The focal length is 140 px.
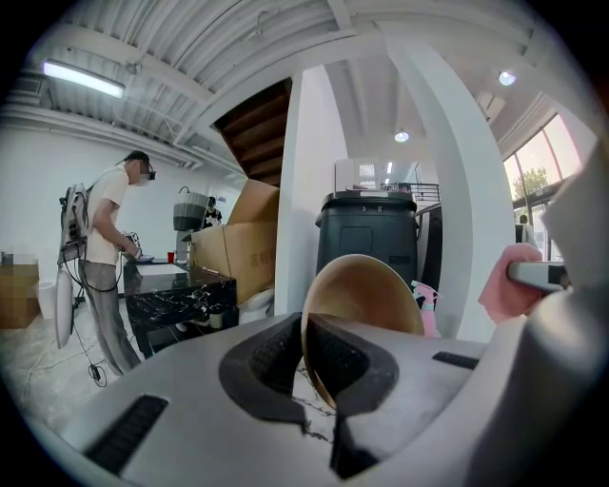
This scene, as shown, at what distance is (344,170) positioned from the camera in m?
1.781

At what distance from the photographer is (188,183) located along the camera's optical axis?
2519 mm

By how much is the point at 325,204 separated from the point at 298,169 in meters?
0.334

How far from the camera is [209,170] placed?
2931 mm

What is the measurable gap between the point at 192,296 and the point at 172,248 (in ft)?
8.993

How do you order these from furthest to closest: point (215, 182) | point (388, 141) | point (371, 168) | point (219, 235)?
point (388, 141), point (215, 182), point (371, 168), point (219, 235)

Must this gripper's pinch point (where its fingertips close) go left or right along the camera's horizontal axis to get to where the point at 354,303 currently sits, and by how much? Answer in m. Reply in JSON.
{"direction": "right", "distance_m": 0.044}

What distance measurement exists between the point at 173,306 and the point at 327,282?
649mm

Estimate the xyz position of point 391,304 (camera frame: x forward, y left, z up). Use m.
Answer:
(0.124, -0.088, -0.061)

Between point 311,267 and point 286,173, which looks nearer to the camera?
point 286,173

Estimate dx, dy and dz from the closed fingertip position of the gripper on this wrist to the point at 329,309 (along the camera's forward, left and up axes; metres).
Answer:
(0.017, -0.017, -0.008)

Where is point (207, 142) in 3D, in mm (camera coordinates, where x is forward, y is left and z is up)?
(1969, 1686, 1812)

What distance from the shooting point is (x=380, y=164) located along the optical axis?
1657 millimetres

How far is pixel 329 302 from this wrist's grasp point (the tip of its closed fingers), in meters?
0.024

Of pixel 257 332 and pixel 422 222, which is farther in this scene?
pixel 422 222

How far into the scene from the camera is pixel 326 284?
12.0cm

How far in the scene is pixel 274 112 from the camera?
1.477 meters

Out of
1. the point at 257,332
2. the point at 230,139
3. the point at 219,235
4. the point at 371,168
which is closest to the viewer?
the point at 257,332

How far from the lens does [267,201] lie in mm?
856

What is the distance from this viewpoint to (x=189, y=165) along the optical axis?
239.4 centimetres

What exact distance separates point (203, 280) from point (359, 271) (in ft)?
2.493

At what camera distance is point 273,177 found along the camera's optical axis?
2.415 meters

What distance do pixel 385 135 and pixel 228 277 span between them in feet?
18.887

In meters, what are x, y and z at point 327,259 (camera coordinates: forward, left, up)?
(0.756, -0.132, -0.082)

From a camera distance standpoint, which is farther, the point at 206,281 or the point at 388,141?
the point at 388,141

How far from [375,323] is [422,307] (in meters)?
0.306

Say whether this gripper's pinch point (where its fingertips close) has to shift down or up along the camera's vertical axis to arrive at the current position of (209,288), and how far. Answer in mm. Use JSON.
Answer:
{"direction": "down", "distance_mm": 154}
